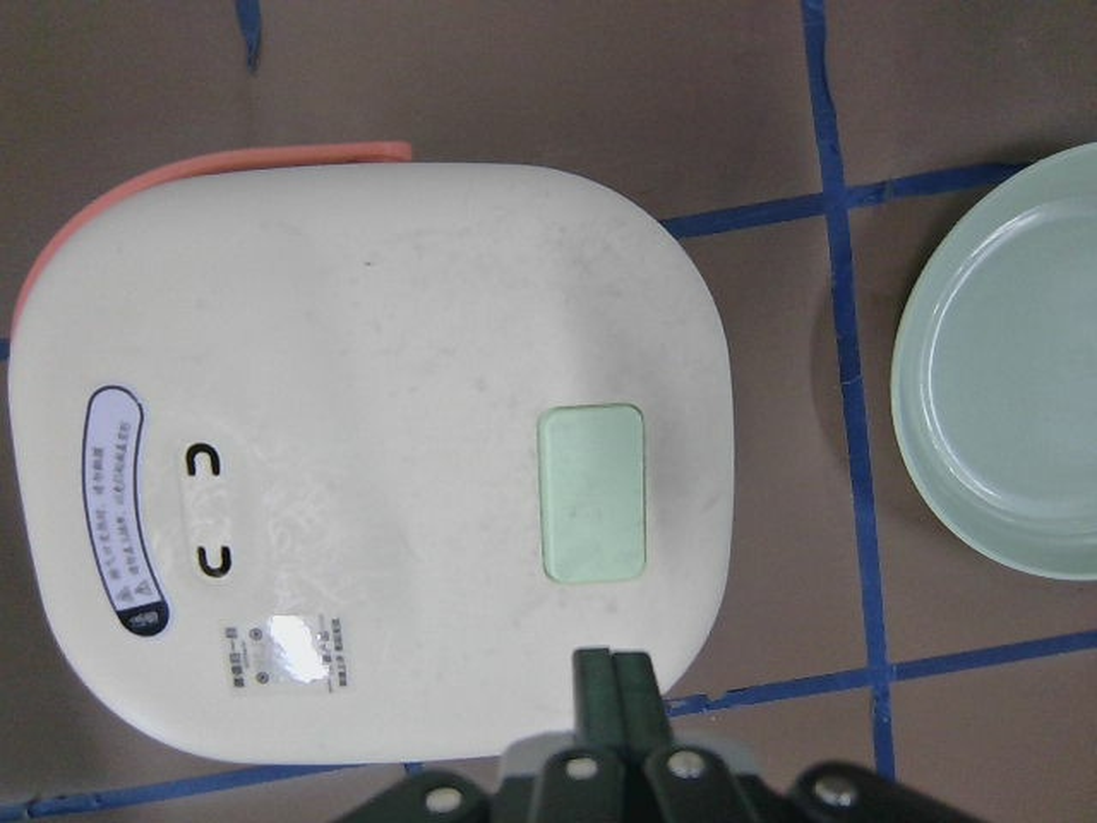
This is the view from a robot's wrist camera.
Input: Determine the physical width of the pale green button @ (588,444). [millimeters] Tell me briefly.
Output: Edge to edge, the pale green button @ (588,444) spans 25 millimeters.
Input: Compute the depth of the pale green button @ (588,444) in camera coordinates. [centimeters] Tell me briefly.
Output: The estimated depth of the pale green button @ (588,444) from the camera is 19.2 centimeters.
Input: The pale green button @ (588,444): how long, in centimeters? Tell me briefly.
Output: The overall length of the pale green button @ (588,444) works out to 4.4 centimeters.
